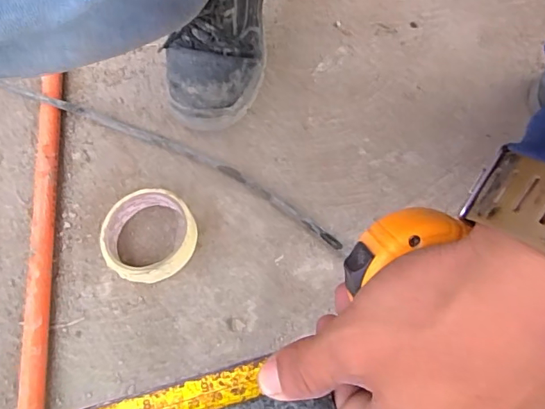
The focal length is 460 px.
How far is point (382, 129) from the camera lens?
510 mm

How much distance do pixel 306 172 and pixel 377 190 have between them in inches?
2.98

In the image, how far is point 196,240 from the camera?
0.463m

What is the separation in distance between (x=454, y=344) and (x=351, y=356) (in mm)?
34

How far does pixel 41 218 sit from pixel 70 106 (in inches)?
5.55

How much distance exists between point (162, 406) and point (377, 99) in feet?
1.385

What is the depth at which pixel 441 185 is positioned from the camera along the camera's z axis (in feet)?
1.566

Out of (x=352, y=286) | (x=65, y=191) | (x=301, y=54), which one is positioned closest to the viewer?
(x=352, y=286)

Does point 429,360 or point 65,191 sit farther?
point 65,191

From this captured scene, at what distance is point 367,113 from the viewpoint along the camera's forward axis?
51.9 cm

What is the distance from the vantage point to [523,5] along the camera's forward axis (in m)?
0.574

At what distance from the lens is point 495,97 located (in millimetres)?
517

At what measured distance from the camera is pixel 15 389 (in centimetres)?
41.0

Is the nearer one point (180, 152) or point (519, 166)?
point (519, 166)

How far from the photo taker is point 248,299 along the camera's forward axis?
0.436m

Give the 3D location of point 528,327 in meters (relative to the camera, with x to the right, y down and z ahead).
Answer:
(0.072, 0.035, 0.131)

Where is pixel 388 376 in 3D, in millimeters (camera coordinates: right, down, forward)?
(37, 55, 147)

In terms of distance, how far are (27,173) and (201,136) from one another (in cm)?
19.6

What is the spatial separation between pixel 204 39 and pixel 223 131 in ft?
0.322

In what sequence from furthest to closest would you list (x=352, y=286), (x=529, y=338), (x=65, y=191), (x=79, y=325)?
(x=65, y=191), (x=79, y=325), (x=352, y=286), (x=529, y=338)

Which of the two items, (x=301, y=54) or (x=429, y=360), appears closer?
(x=429, y=360)

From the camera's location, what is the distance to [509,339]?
13.2 centimetres

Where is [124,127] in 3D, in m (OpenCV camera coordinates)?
(-0.167, -0.086, 0.523)
